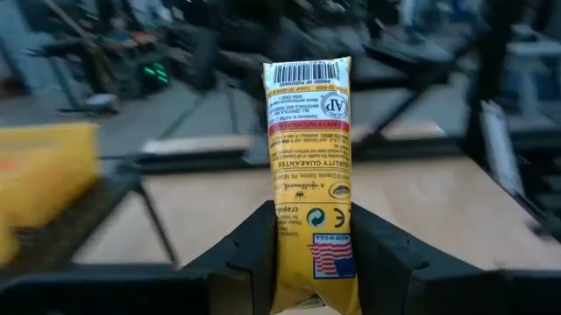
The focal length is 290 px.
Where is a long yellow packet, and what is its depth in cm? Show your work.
Location: (307, 84)
Opposite edges: (307, 62), (315, 295)
Size in pixels = √((315 − 307)² + (295 − 62)²) = 233 px
Actual size ≈ 7.8 cm
Depth = focal length × actual size ÷ size in pixels = 290 × 7.8 ÷ 233 = 9.7 cm
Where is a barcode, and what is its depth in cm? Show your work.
Location: (289, 73)
Opposite edges: (274, 74), (337, 71)
Size in pixels = √((337 − 274)² + (74 − 71)²) = 63 px
Actual size ≈ 2.2 cm
Depth = focal length × actual size ÷ size in pixels = 290 × 2.2 ÷ 63 = 10.1 cm
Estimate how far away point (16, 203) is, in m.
0.221
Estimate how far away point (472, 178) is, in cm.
48.2
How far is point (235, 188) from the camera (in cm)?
53.6
